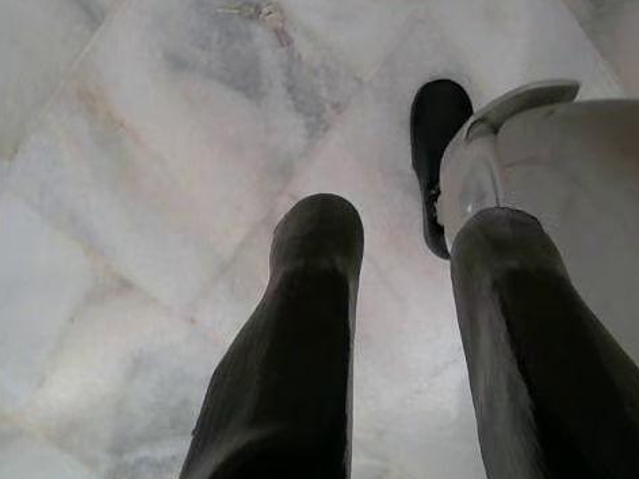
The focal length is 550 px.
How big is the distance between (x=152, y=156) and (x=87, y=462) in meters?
0.41

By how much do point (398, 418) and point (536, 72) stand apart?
0.43m

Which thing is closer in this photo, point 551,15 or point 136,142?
point 551,15

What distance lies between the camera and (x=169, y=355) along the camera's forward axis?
27.27 inches

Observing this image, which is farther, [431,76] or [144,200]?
[144,200]

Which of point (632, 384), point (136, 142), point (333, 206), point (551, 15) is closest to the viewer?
point (632, 384)

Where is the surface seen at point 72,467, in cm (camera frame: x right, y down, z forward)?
(-31.5, 29.2, 74.6)

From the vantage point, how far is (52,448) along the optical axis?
743 mm

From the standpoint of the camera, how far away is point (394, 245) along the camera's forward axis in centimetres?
62.5

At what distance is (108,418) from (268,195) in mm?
356

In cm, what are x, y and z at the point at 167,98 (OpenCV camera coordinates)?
(-16.9, -15.9, 61.9)

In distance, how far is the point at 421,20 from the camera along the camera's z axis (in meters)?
0.56

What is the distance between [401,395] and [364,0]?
1.499 ft

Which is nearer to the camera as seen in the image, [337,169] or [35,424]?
[337,169]

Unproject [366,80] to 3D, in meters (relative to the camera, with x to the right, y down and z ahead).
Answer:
(0.051, -0.174, 0.586)

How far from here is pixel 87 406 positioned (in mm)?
722

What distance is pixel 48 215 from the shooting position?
2.195 ft

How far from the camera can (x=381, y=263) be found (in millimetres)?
632

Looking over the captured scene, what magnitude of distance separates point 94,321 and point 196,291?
0.14 meters

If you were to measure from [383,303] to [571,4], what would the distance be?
15.27 inches

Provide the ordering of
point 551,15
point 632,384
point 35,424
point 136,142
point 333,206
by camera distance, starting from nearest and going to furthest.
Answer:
point 632,384, point 333,206, point 551,15, point 136,142, point 35,424

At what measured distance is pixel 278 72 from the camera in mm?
597

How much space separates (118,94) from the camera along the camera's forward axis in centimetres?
62.4
